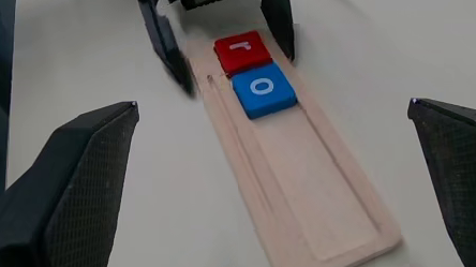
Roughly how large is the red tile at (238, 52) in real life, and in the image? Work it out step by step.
Real size ≈ 3.2 cm
Edge pixels: (219, 59), (264, 45)
Size in pixels = √((264 − 219)² + (59 − 45)²) = 47 px
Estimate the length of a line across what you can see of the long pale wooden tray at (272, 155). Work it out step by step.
Real size ≈ 6.2 cm
Edge pixels: (233, 172), (333, 130)
Size in pixels = √((333 − 233)² + (172 − 130)²) = 108 px
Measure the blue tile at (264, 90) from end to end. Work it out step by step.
Real size ≈ 3.1 cm
Edge pixels: (239, 99), (288, 82)
Size in pixels = √((288 − 239)² + (99 − 82)²) = 52 px
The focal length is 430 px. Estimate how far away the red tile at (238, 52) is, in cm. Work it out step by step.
Distance = focal length × real size ÷ size in pixels = 430 × 3.2 ÷ 47 = 29.3 cm
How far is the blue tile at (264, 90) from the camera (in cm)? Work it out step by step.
Distance = focal length × real size ÷ size in pixels = 430 × 3.1 ÷ 52 = 25.6 cm
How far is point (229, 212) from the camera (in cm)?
22.0
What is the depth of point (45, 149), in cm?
7.1
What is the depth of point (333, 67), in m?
0.284
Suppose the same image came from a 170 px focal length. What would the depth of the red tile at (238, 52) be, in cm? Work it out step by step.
Distance = focal length × real size ÷ size in pixels = 170 × 3.2 ÷ 47 = 11.6 cm
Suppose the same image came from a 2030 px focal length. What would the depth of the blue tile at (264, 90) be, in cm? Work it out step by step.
Distance = focal length × real size ÷ size in pixels = 2030 × 3.1 ÷ 52 = 121.0 cm
